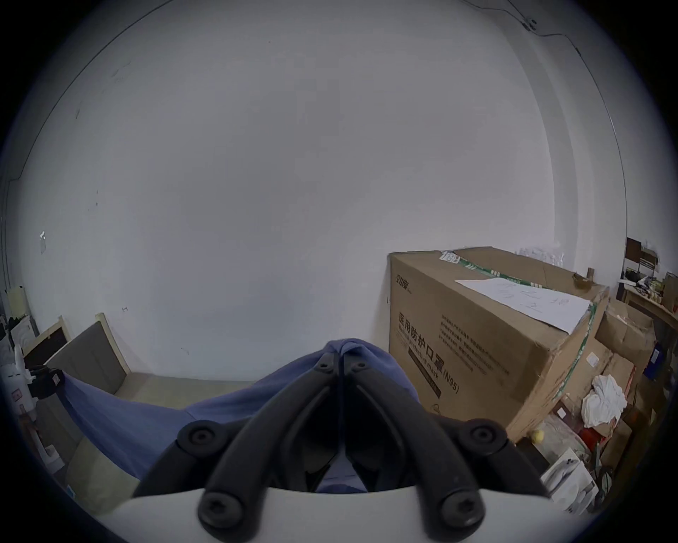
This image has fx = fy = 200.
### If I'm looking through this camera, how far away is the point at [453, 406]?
13.8 inches, roughly.

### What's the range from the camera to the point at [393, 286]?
Close to 28.4 inches.

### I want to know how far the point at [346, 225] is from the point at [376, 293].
Around 11.3 inches, point to point.

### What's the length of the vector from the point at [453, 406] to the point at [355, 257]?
About 21.9 inches apart.

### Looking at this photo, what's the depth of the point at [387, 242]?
Looks like 28.2 inches.

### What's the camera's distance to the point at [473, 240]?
Close to 30.4 inches.

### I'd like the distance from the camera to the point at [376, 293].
The depth is 30.1 inches.

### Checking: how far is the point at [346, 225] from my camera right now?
The camera is 26.7 inches from the point at [346, 225].

